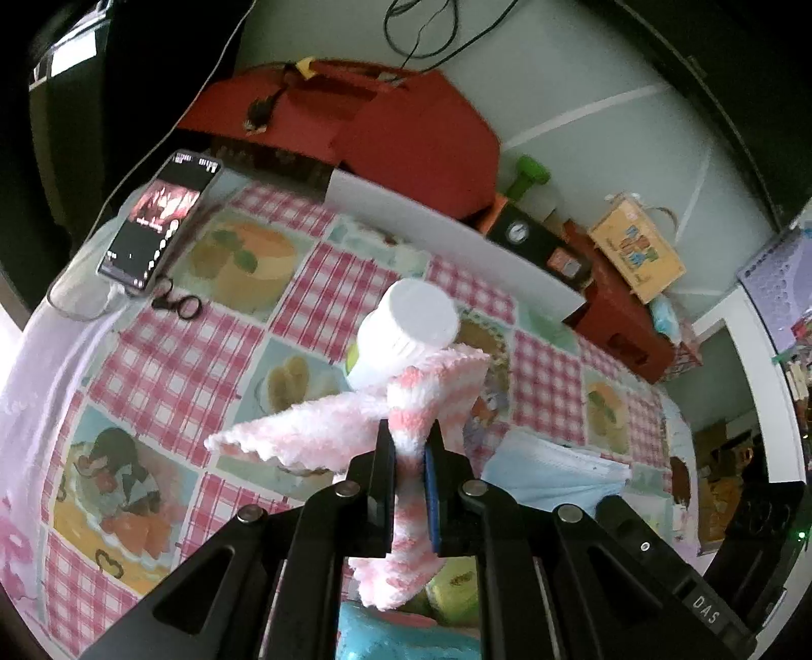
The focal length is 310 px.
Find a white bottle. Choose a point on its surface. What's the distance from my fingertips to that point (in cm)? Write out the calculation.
Where the fingertips would meet: pixel (404, 430), depth ≈ 13.1 cm
White bottle: pixel (415, 322), depth ≈ 17.7 cm
Ahead = object depth - fingertip depth = 17.7 - 13.1 = 4.6 cm
Right of the fingertips ≈ 0.6 cm
Down from the fingertips ≈ -5.0 cm
Distance = sqrt(ahead^2 + right^2 + down^2) = sqrt(4.6^2 + 0.6^2 + (-5.0)^2) = 6.8 cm
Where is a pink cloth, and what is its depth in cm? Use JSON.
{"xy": [325, 431], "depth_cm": 11.0}
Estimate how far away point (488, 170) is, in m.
0.381
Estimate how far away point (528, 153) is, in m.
0.511
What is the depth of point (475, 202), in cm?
34.9
